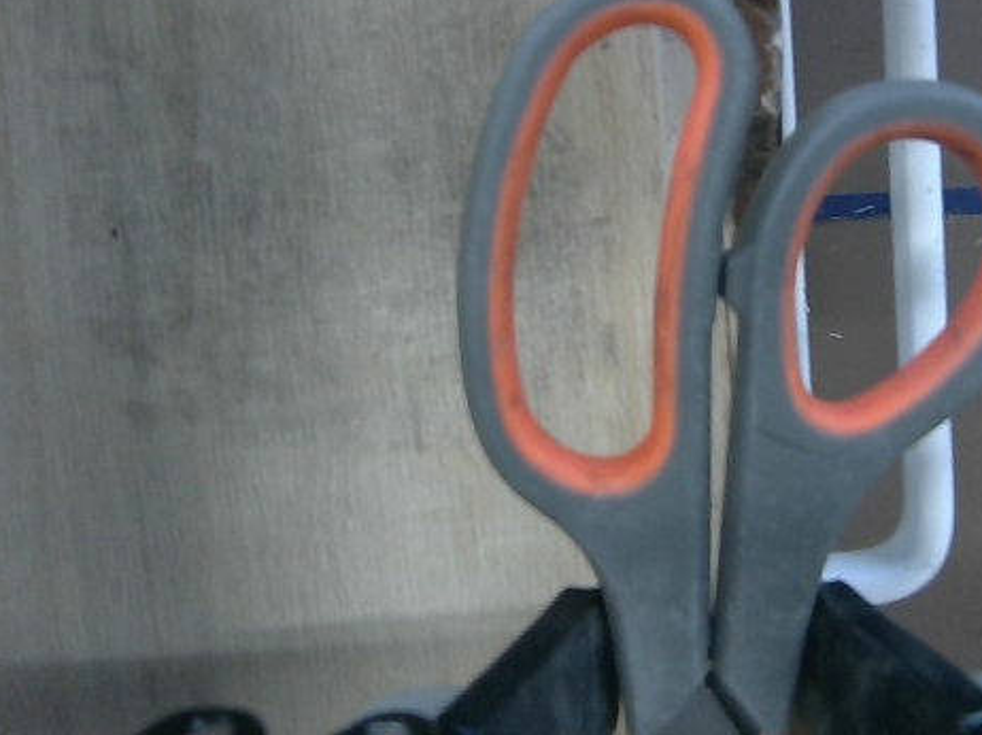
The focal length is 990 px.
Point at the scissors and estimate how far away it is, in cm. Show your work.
Position in the image: (710, 657)
Endpoints: (465, 215), (885, 469)
Size in pixels = √((885 − 465)² + (469 − 215)²) = 491 px
Actual size ≈ 6.8 cm
Distance = focal length × actual size / size in pixels = 990 × 6.8 / 491 = 13.7 cm
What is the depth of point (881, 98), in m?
0.132
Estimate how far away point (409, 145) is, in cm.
23.7
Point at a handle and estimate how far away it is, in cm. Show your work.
Position in the image: (634, 508)
Endpoints: (459, 338), (709, 359)
Size in pixels = √((709 − 459)² + (359 − 338)²) = 251 px
Actual size ≈ 3.5 cm
Distance = focal length × actual size / size in pixels = 990 × 3.5 / 251 = 13.8 cm
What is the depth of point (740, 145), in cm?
13.4
